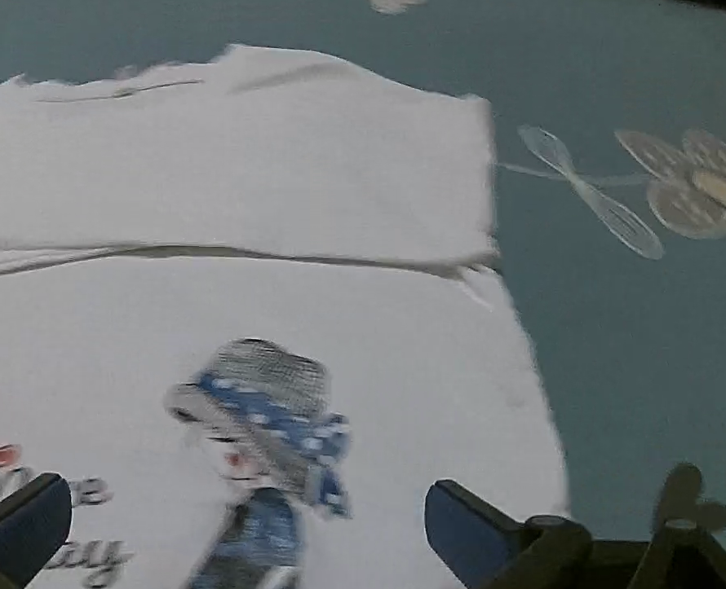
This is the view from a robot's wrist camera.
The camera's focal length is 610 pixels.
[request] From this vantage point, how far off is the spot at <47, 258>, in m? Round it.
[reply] 0.29
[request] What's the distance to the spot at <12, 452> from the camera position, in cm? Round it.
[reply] 21
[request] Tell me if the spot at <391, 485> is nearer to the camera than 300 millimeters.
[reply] yes
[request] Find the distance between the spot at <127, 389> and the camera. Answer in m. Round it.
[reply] 0.24
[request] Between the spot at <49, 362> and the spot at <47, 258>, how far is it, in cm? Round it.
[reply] 7
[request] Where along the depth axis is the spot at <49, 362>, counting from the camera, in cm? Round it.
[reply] 25
